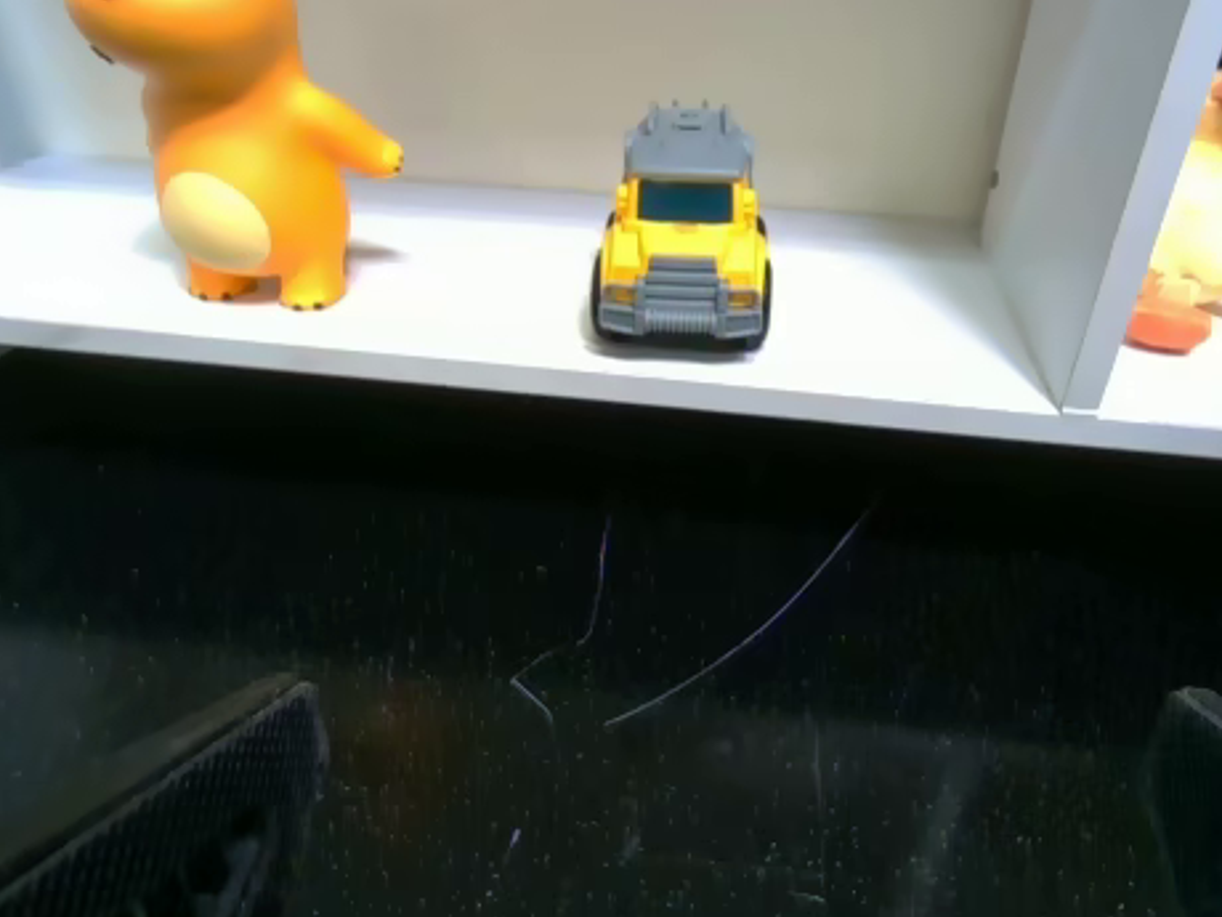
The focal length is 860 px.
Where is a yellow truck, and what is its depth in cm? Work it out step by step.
Pixel: (681, 232)
Endpoints: (608, 220), (762, 230)
Size in the image = √((762 - 608)² + (230 - 220)²) = 154 px
Physical size ≈ 5.3 cm
Depth = focal length · physical size / size in the image = 860 · 5.3 / 154 = 29.6 cm
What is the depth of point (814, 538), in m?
0.38
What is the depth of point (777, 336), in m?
0.33
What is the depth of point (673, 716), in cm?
29.4
